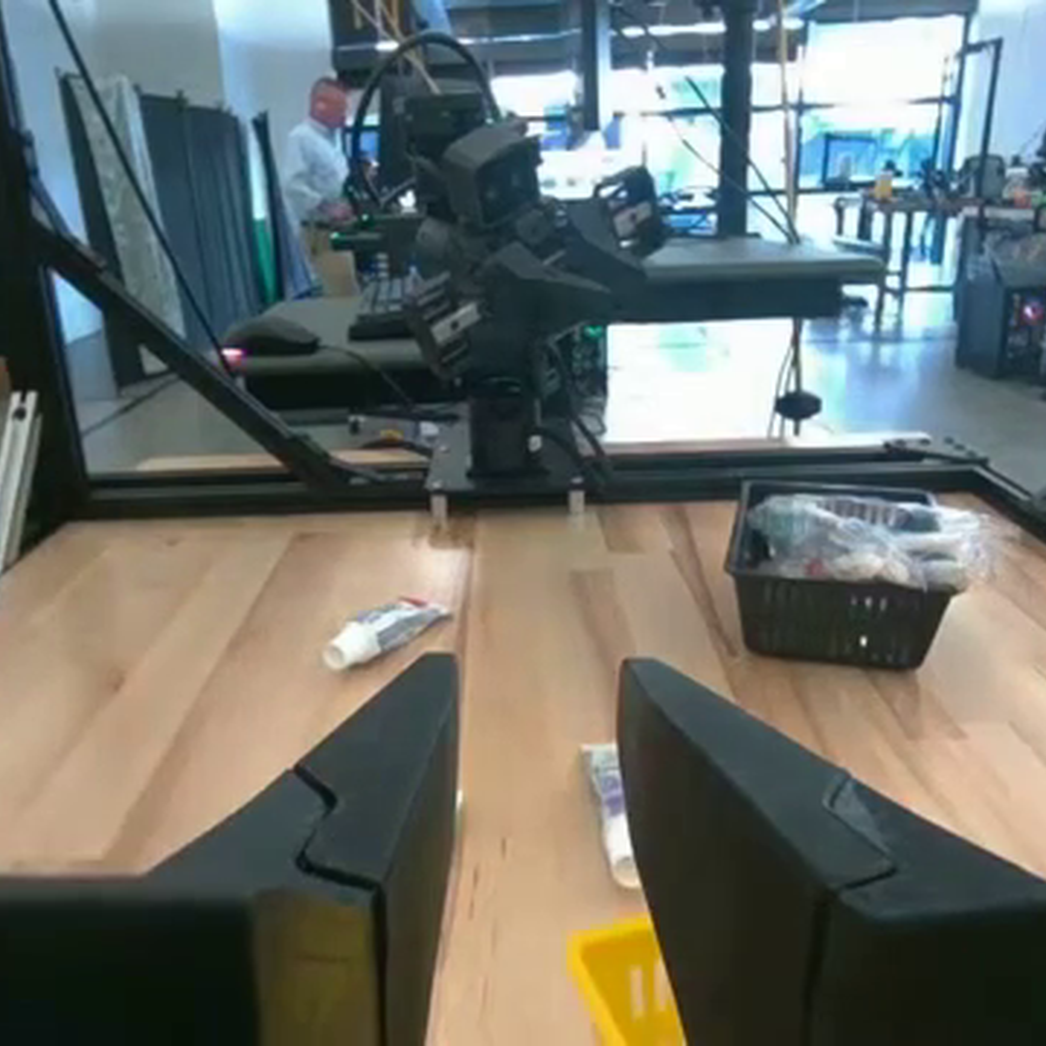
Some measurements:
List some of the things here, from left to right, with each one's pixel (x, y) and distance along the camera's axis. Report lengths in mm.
- white tube: [376, 631], 526 mm
- clear plastic bag: [809, 536], 517 mm
- computer monitor: [846, 158], 4112 mm
- black plastic basket: [873, 623], 468 mm

